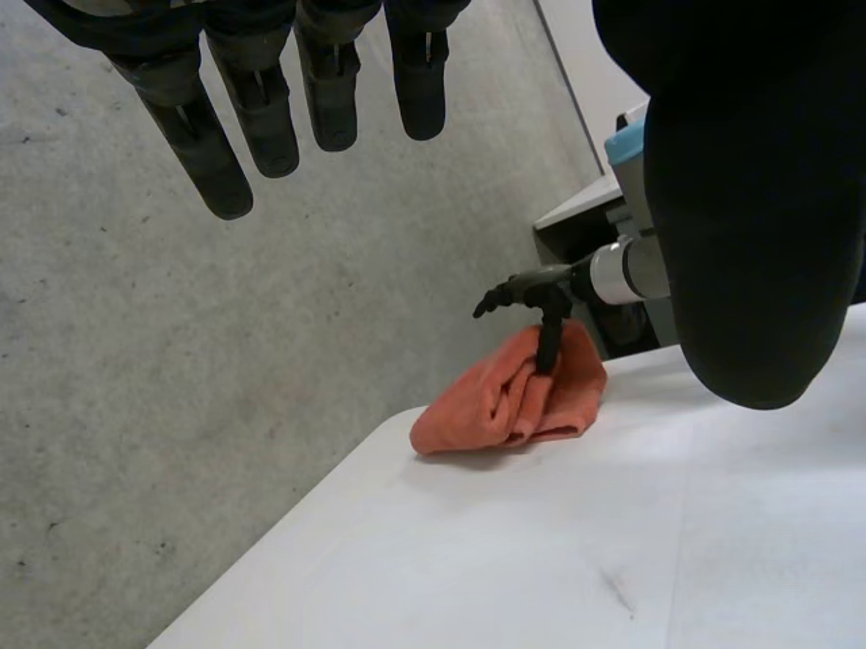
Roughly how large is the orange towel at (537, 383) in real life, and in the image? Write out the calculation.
Actual size ≈ 21.3 cm
Edge pixels: (437, 399), (605, 373)
Size in the image = √((605 - 437)² + (399 - 373)²) = 170 px
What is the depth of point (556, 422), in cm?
58.4
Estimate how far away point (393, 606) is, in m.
0.44
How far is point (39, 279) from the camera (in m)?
0.58
